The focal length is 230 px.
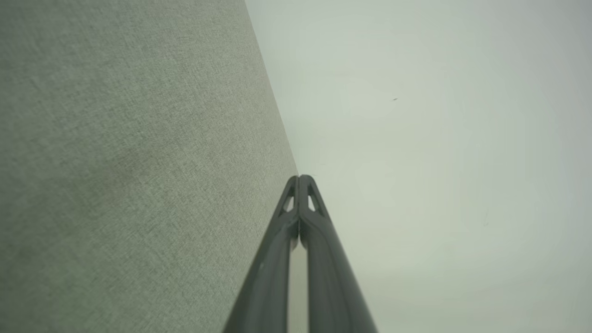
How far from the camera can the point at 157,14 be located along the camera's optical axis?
0.191 metres

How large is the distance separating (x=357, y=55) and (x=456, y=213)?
1.529 feet

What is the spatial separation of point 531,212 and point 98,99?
2.718 ft

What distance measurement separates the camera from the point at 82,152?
12.3 cm

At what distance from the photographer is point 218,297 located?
0.206 m

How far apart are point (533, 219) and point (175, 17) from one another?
32.93 inches

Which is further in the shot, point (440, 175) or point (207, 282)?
point (440, 175)

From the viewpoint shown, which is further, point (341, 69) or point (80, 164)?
point (341, 69)

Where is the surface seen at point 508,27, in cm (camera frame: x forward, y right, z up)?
(39.1, 39.5, 27.8)

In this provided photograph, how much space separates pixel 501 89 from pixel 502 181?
0.716 feet

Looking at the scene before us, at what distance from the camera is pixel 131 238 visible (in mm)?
142

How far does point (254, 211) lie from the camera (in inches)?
11.65

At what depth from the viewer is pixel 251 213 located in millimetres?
285

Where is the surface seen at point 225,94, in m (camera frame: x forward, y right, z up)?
(0.284, -0.090, 0.105)

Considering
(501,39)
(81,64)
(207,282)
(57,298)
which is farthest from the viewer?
(501,39)

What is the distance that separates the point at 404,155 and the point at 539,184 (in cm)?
32.5

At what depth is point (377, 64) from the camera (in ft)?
1.651

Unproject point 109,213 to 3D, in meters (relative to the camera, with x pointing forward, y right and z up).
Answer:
(0.132, -0.114, -0.023)

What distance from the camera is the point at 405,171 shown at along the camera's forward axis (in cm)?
55.0

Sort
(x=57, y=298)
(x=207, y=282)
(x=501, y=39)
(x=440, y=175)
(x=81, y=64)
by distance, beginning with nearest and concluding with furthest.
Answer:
(x=57, y=298) < (x=81, y=64) < (x=207, y=282) < (x=501, y=39) < (x=440, y=175)

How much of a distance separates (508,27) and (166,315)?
66.1 centimetres

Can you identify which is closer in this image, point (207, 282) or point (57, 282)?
point (57, 282)

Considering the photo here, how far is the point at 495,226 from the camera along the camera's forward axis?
22.28 inches
